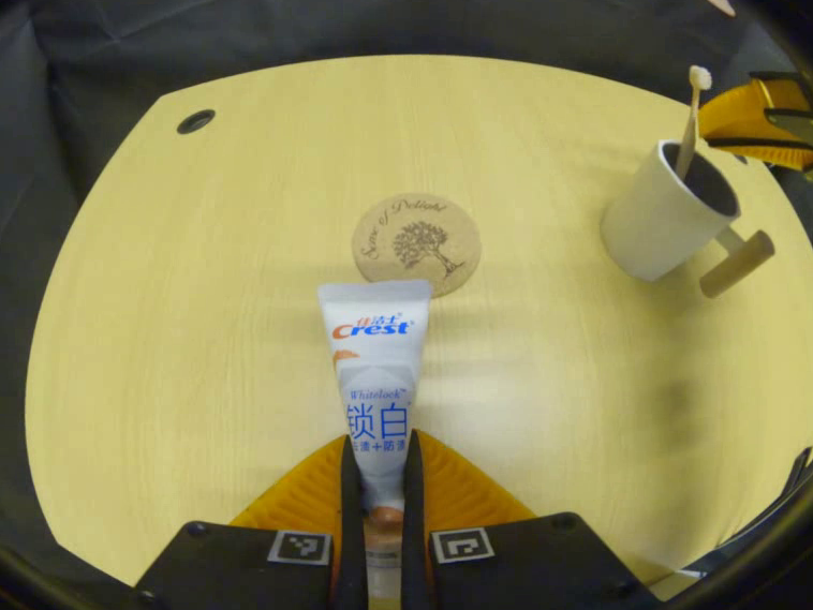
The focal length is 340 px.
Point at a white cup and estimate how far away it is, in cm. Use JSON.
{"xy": [665, 217], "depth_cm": 16.4}
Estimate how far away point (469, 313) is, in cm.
23.1
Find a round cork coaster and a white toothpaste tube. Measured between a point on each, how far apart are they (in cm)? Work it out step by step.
Round cork coaster: at (417, 243), depth ≈ 25.4 cm
White toothpaste tube: at (374, 313), depth ≈ 11.3 cm
Offset across the image ≈ 5.7 cm
Depth offset = 25.4 − 11.3 = 14.1 cm
Total distance = √(offset across the image² + depth offset²) = √(5.7² + 14.1²) = 15.2 cm
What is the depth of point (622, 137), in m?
0.321
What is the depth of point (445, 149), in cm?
30.7
